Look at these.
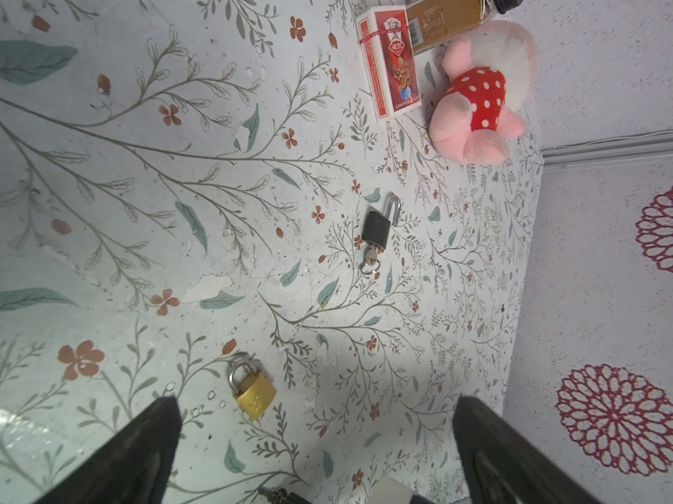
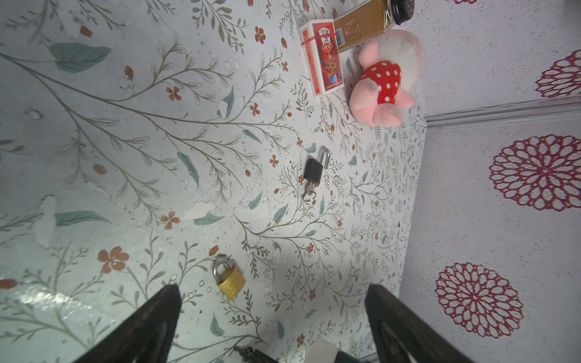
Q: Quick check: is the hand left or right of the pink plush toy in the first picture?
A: left
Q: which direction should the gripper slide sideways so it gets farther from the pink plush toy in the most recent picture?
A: left
